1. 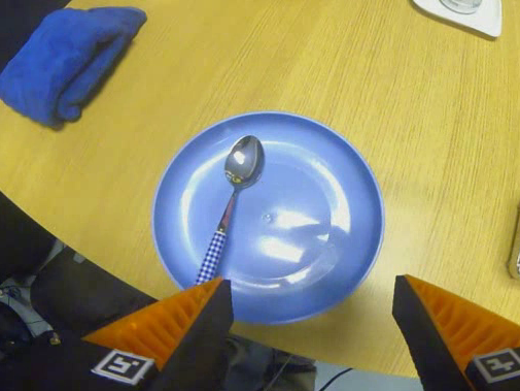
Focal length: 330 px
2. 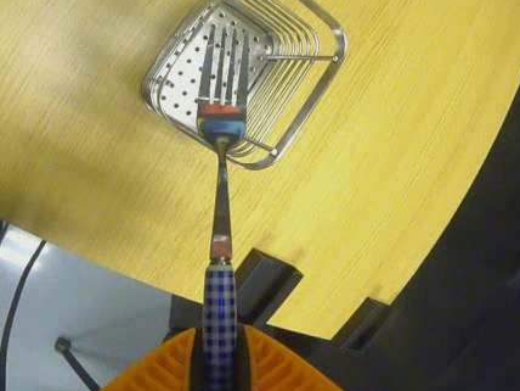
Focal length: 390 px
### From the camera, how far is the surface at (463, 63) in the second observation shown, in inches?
13.9

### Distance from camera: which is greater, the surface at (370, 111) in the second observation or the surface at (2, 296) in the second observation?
surface at (2, 296) in the second observation

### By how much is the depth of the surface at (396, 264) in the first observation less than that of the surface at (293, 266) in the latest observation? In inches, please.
3.6

